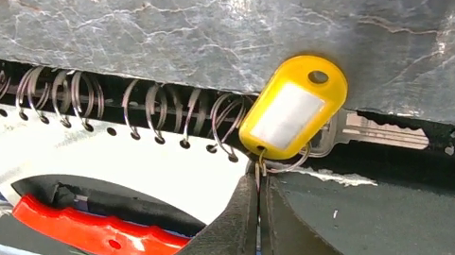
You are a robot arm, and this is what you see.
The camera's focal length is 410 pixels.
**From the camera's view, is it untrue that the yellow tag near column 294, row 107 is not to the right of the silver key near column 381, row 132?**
no

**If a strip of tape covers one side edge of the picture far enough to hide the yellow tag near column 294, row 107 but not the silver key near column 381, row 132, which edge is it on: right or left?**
left

